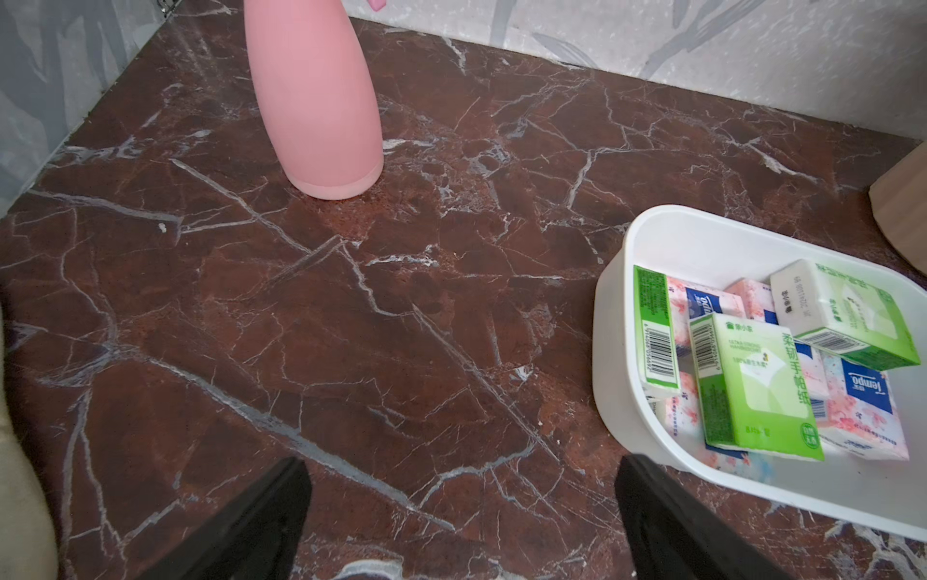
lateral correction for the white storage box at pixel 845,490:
right by 26.8 centimeters
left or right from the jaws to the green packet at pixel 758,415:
right
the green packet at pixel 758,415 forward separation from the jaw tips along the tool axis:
7.0 centimeters
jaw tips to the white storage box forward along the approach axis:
8.0 centimeters
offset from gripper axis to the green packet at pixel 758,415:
right by 16.6 centimeters, down by 5.4 centimeters
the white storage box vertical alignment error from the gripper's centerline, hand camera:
down by 13.2 centimeters
